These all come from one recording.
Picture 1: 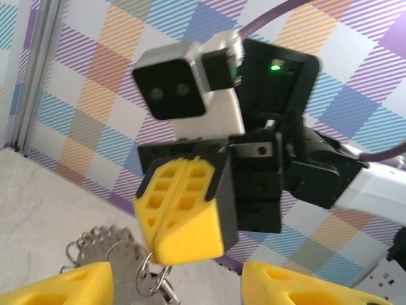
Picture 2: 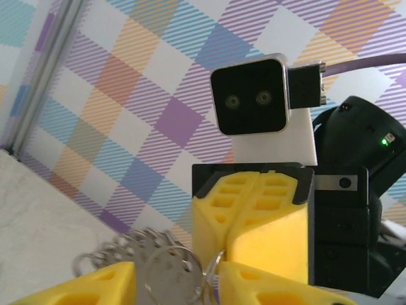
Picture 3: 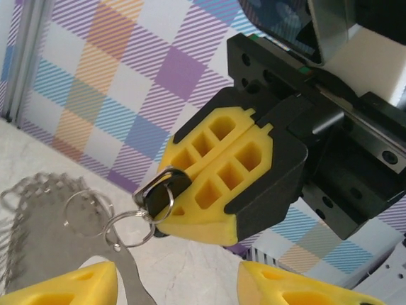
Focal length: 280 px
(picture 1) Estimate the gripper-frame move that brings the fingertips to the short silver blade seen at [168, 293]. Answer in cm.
0.4 to the left / 5.0 down / 3.5 forward
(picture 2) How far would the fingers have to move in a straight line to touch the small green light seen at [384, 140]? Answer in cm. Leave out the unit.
19.2
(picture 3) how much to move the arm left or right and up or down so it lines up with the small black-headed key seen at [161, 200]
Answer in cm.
0.6 to the left / 0.8 up
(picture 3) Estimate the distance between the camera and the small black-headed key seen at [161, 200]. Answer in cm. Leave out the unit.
11.9
